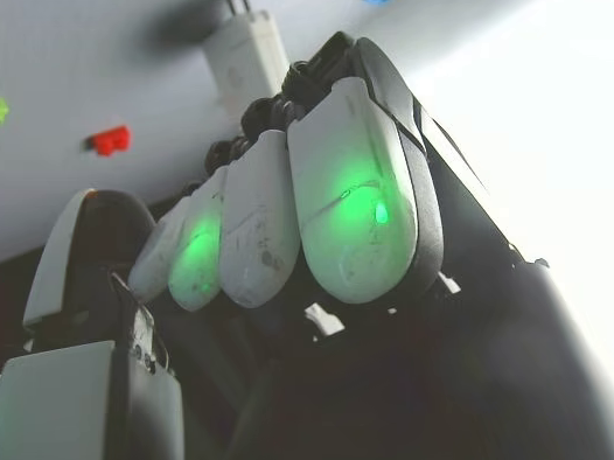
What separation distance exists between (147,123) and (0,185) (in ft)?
0.472

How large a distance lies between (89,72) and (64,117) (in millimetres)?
59

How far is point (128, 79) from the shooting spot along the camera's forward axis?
336mm

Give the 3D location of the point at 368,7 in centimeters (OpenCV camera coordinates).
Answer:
(6.6, -23.7, 42.7)

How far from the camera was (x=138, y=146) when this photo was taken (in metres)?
0.473

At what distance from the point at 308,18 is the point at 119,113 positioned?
199mm

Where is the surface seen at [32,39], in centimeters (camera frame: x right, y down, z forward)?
(-15.8, -11.0, 24.5)

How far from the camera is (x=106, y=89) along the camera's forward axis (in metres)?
0.335

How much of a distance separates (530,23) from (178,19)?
0.562 m

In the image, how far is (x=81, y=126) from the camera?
1.202ft

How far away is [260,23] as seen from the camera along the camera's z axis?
28.4 cm

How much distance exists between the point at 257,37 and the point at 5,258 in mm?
534

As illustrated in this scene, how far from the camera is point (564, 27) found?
0.574m

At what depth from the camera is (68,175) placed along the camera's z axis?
1.463 ft

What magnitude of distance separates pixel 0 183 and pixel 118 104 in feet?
0.450

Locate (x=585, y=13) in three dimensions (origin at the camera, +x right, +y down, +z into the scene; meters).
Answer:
(0.414, -0.325, 0.554)

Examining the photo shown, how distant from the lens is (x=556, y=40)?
58.5 centimetres

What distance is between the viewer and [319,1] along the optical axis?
0.370 m
